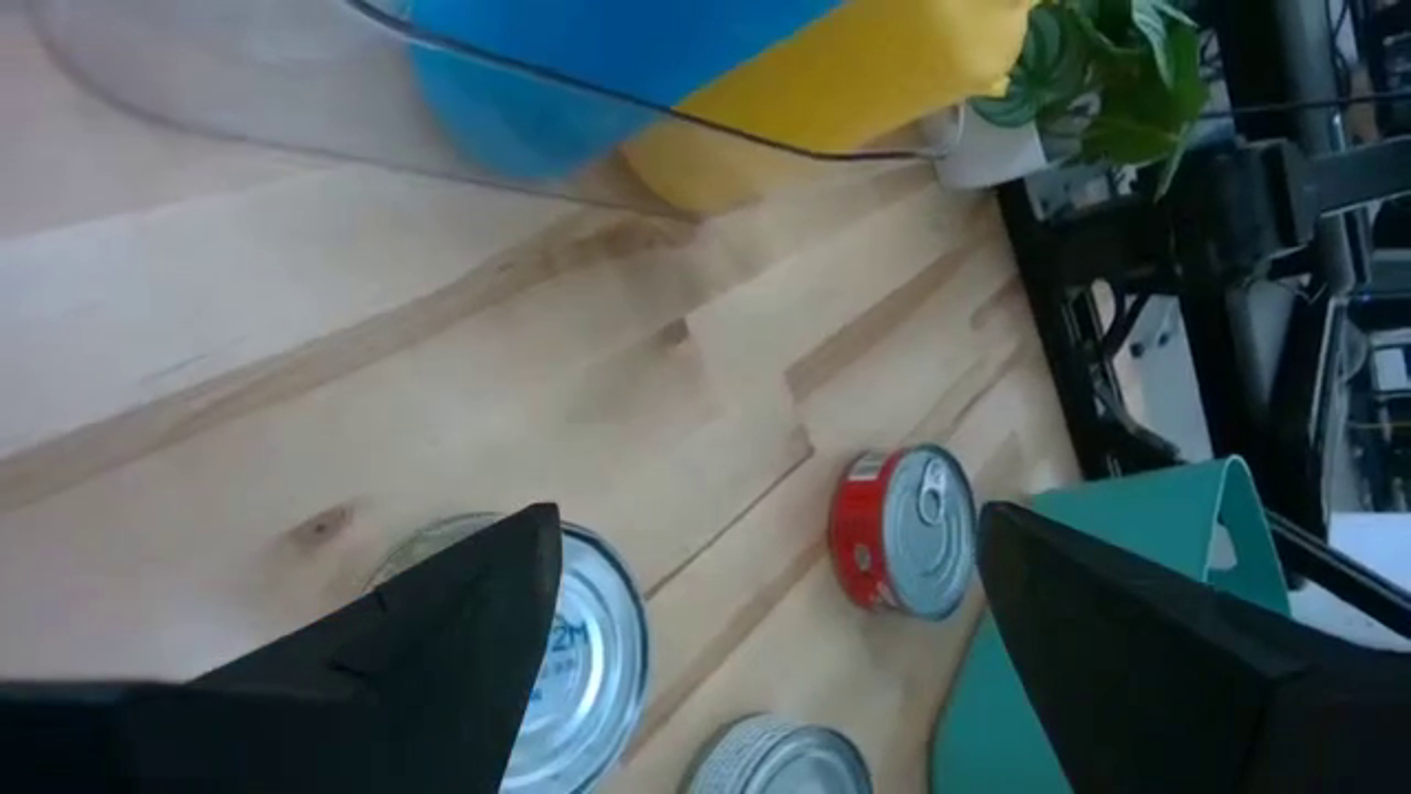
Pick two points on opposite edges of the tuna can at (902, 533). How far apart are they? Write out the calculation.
Physical size ~ 7.4 cm
Edges: (902, 451), (902, 612)
Apparent size = 612 - 451 = 161 px
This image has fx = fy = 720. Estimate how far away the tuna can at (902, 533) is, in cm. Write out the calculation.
Distance from the camera = focal length * physical size / apparent size = 720 * 7.4 / 161 = 33.1 cm
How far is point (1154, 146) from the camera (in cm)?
40.6
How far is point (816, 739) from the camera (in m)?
0.278
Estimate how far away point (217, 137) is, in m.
0.188
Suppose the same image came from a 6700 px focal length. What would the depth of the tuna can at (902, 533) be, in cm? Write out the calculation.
Distance from the camera = focal length * physical size / apparent size = 6700 * 7.4 / 161 = 308.0 cm
